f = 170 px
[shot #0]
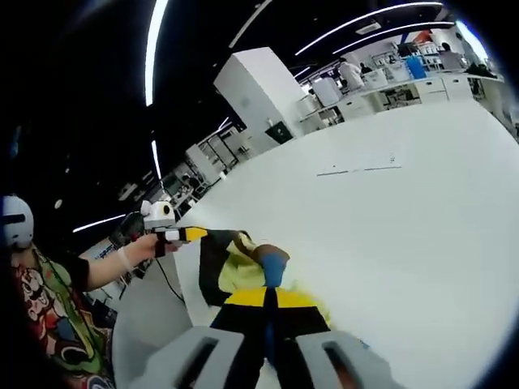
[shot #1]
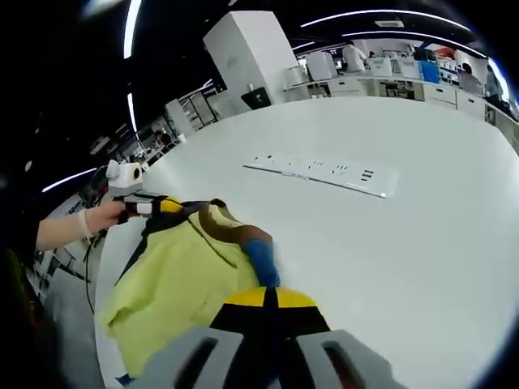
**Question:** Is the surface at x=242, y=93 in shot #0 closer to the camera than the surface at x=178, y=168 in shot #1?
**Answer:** no

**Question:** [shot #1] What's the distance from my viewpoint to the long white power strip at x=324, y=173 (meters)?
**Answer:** 0.24 m

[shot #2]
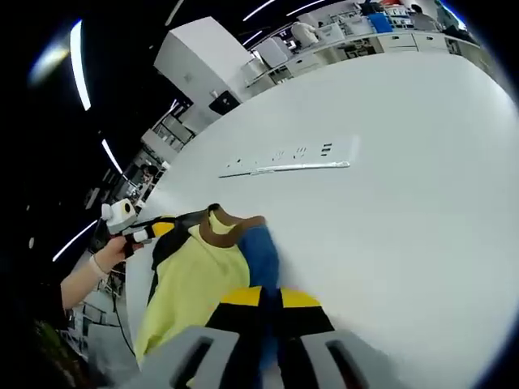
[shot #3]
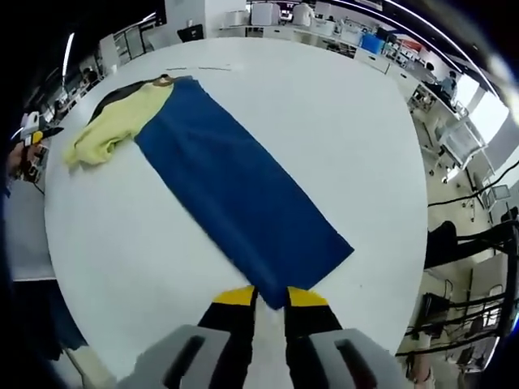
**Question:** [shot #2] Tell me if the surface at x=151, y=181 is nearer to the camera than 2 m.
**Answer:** no

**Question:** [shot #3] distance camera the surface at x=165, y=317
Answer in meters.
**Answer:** 0.11 m

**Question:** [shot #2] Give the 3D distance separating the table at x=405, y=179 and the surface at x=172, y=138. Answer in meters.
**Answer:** 6.32 m

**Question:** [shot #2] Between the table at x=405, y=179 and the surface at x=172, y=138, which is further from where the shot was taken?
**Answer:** the surface at x=172, y=138

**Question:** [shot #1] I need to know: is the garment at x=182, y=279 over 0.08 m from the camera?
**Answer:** yes

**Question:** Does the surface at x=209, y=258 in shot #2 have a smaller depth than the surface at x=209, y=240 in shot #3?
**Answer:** no

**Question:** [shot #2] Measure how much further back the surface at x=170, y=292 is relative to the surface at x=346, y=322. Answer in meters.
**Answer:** 0.13 m

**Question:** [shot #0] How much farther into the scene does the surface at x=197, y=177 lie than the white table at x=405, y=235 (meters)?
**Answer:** 5.48 m

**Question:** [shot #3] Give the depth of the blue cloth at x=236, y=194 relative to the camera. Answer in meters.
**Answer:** 0.16 m

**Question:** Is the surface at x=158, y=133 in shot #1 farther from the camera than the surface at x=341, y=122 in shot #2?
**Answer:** yes

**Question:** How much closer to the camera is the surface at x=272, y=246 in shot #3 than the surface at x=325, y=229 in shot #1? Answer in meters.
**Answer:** 0.03 m

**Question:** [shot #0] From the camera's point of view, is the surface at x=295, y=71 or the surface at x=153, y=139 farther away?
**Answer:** the surface at x=295, y=71

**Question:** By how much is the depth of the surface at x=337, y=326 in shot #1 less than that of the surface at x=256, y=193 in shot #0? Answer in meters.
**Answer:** 0.67 m

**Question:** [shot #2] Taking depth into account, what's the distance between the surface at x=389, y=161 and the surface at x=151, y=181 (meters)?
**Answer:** 5.44 m

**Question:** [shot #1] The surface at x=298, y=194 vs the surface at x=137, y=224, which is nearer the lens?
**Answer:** the surface at x=298, y=194

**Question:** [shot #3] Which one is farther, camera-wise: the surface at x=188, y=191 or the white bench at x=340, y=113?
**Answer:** the white bench at x=340, y=113

